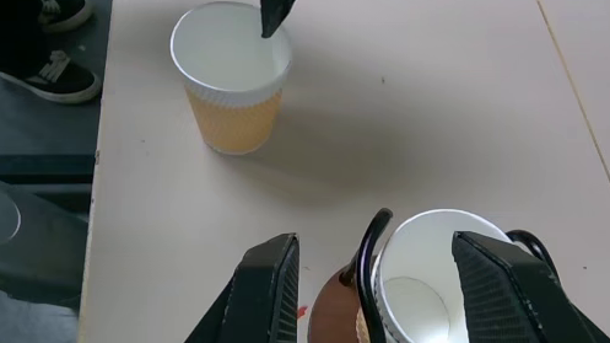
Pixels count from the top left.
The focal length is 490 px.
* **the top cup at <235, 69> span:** 10 cm
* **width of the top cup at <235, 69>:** 7 cm
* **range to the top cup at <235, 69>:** 35 cm
